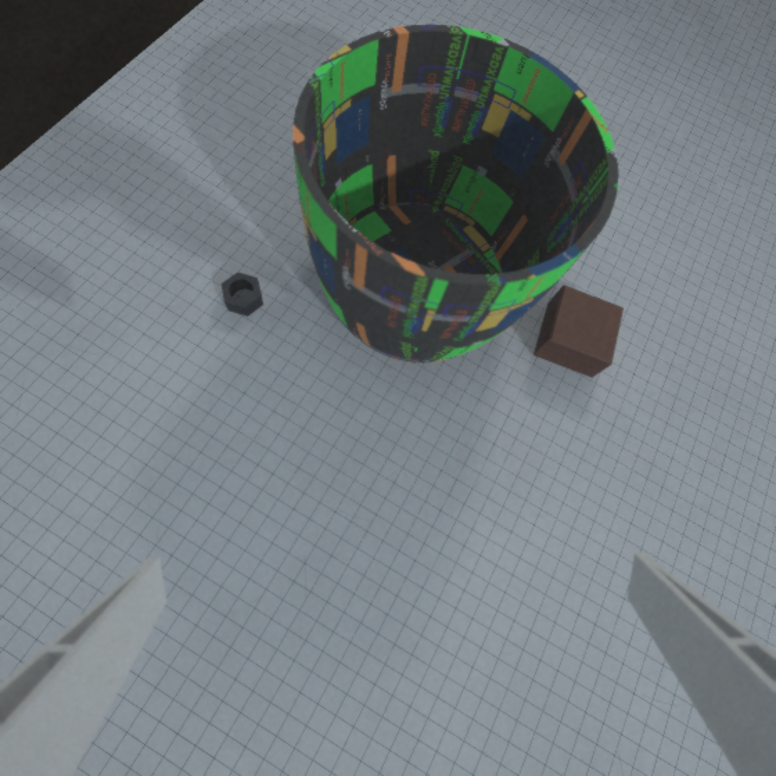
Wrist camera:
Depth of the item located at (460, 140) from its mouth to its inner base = 3.7 in
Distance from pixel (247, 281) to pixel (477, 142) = 5.6 in
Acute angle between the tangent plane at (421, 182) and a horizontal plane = 78°
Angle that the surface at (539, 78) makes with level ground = 90°
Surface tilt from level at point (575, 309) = 0°
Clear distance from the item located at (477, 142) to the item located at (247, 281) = 1.3 in
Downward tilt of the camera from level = 70°
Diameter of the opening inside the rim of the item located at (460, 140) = 4.7 in
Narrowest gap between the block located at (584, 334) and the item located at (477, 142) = 0.8 in
